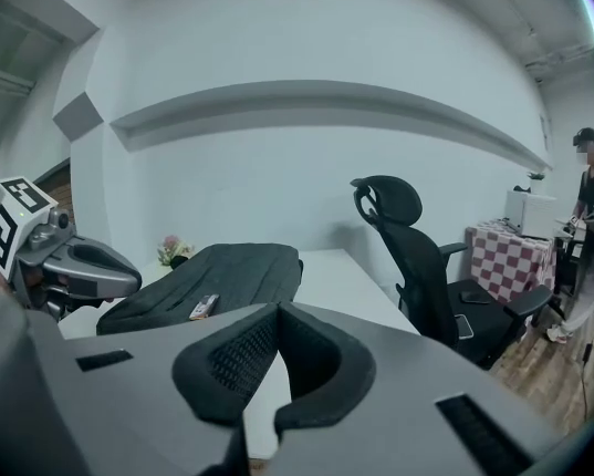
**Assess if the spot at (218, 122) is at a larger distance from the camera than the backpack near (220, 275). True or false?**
true

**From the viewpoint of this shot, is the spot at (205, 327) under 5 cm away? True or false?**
false

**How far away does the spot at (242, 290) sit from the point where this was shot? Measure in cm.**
Estimated at 32.1 cm.

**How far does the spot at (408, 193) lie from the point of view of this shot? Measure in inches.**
About 14.9 in from the camera.

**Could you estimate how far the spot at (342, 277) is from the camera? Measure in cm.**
The camera is 48.3 cm from the spot at (342, 277).

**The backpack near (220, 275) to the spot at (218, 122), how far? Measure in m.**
Somewhere around 0.738 m.

